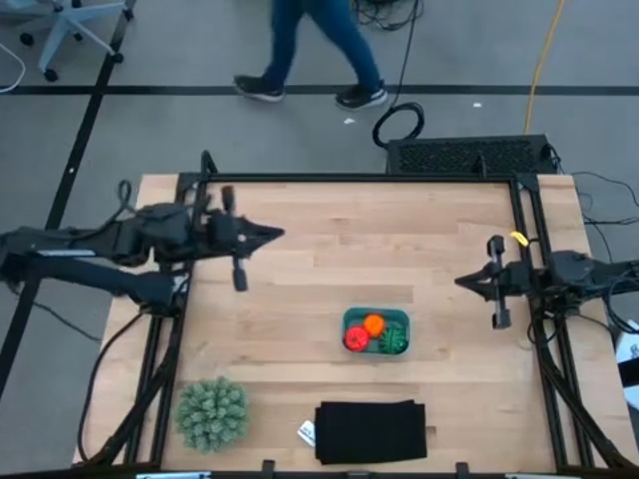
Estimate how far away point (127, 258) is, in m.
0.662
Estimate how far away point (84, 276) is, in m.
0.816
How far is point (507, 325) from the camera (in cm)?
78.5
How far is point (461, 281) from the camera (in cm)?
83.2
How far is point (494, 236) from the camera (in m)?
0.835
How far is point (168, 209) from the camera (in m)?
0.624
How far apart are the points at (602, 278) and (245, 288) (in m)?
0.667
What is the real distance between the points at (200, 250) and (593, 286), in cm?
72.0
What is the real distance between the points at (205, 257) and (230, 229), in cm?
8.9
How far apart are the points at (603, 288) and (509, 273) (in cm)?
18.0
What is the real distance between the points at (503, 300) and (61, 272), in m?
0.834
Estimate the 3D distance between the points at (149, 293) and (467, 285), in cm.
65.4
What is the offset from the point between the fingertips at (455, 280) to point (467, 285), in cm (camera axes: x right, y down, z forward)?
2.1, 1.0, -0.9
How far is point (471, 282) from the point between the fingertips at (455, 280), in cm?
3.1
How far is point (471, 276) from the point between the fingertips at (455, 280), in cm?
3.2
